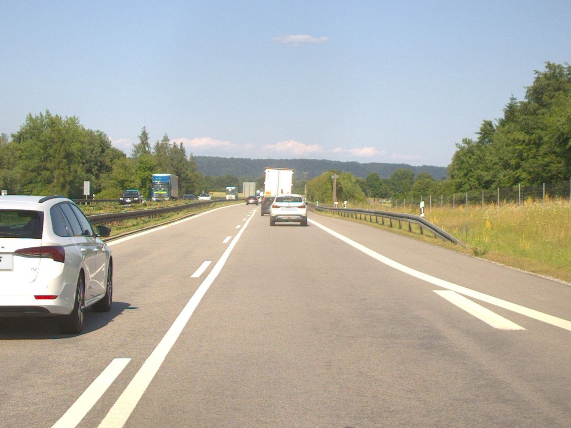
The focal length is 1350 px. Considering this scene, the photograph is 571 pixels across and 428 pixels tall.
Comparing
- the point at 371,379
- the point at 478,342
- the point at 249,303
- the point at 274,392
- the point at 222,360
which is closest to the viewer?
the point at 274,392

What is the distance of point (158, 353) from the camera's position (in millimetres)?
12655

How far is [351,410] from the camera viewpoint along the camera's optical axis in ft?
30.9

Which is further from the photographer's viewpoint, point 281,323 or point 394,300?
point 394,300

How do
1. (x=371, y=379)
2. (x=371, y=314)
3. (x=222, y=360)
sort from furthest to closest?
1. (x=371, y=314)
2. (x=222, y=360)
3. (x=371, y=379)

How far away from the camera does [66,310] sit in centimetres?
1256

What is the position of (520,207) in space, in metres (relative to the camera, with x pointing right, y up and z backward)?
(9.53, 0.25, -54.78)

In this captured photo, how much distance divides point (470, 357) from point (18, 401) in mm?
4540

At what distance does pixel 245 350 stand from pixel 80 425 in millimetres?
4399

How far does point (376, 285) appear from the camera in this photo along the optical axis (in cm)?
2225

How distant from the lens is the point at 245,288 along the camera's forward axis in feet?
69.5

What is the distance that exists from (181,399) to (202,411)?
441 mm

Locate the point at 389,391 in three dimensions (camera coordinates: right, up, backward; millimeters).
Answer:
(797, -1352, -10334)

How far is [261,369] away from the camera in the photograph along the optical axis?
11.6 metres

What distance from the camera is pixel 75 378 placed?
10.9 meters

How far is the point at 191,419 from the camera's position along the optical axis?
29.9 feet

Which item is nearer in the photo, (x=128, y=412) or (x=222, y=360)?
(x=128, y=412)

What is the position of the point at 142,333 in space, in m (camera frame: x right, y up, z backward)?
(-1.53, -1.27, -14.43)

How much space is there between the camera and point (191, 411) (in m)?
9.34

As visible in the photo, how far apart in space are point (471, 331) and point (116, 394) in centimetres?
586

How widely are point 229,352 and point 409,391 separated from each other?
2.88 meters

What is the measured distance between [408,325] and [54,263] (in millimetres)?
5056
